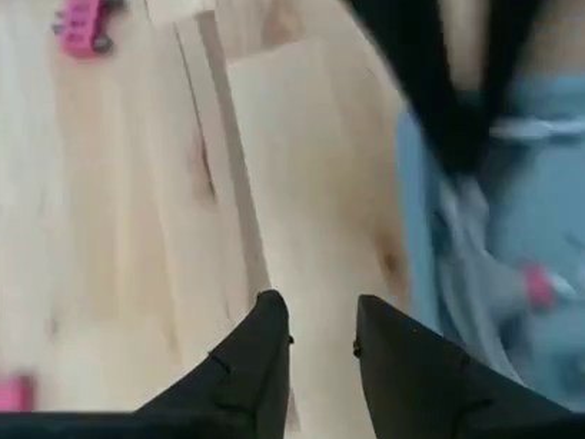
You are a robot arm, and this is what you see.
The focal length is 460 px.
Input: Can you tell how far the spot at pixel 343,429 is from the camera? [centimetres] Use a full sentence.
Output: The camera sees the spot at pixel 343,429 at a depth of 18 cm.
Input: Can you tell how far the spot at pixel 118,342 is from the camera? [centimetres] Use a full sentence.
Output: The camera sees the spot at pixel 118,342 at a depth of 20 cm.
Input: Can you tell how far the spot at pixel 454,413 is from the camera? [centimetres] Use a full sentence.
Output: The camera sees the spot at pixel 454,413 at a depth of 6 cm.
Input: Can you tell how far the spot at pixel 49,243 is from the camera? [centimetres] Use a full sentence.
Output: The camera sees the spot at pixel 49,243 at a depth of 22 cm.
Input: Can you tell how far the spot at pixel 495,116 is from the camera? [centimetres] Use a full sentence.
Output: The camera sees the spot at pixel 495,116 at a depth of 10 cm.
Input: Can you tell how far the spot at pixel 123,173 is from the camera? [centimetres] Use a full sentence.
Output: The camera sees the spot at pixel 123,173 at a depth of 22 cm.
